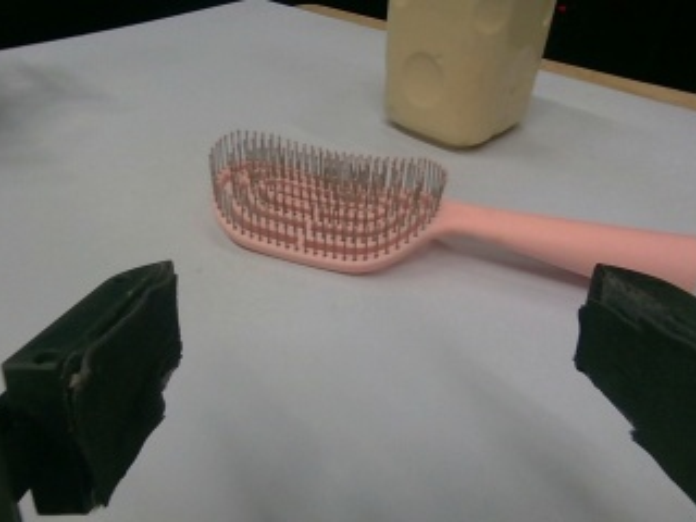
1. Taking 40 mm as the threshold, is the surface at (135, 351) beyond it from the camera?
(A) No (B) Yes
(B)
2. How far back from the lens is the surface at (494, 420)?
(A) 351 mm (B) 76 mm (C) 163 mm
(C)
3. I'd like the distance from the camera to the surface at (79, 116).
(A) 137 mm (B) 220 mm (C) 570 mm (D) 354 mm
(D)
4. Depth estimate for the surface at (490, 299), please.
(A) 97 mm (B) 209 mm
(B)
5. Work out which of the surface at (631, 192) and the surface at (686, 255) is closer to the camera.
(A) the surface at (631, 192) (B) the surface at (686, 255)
(B)
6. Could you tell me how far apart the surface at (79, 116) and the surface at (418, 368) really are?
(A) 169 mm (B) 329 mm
(B)
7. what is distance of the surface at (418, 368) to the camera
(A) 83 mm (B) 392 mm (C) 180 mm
(C)
